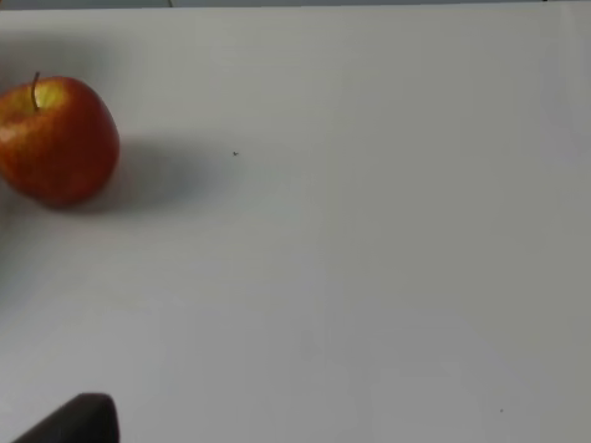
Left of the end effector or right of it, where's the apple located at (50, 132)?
Left.
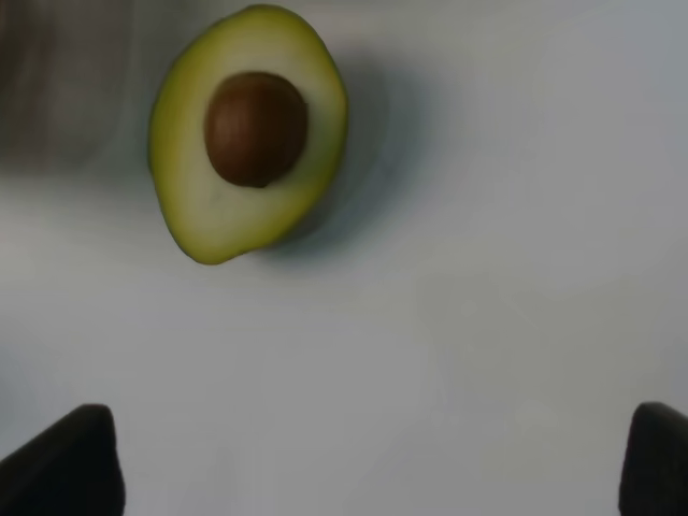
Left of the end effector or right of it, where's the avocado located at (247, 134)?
Left.
